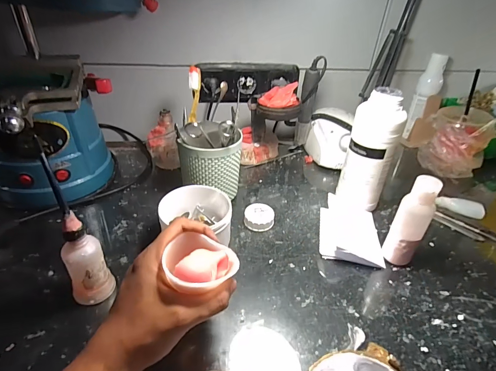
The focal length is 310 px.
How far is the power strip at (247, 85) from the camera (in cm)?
65.2
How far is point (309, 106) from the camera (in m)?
0.59
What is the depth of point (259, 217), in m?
0.46
